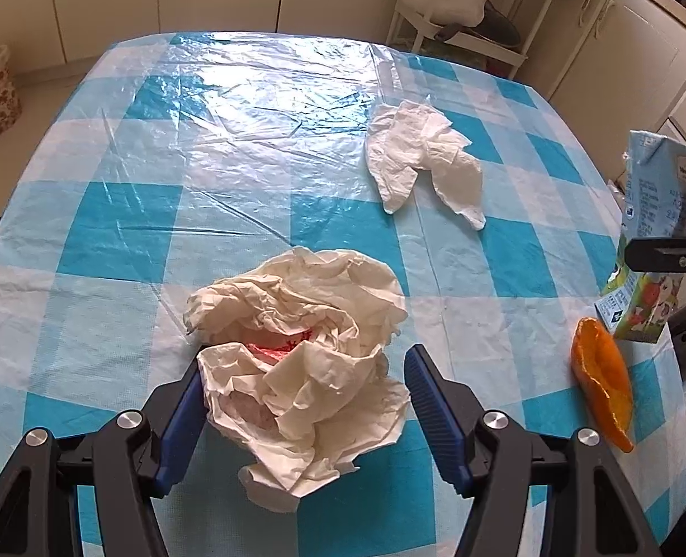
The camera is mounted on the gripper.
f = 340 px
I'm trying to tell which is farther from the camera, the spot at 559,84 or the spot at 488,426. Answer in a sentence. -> Of the pair the spot at 559,84 and the spot at 488,426, the one farther out is the spot at 559,84.
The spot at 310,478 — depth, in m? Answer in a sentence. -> The range from the camera to the spot at 310,478 is 0.089 m.
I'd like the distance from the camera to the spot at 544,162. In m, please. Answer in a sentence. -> From the lens, the spot at 544,162 is about 0.260 m away.
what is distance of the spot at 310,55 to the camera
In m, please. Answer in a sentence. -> Relative to the camera, the spot at 310,55 sits at a depth of 0.248 m.
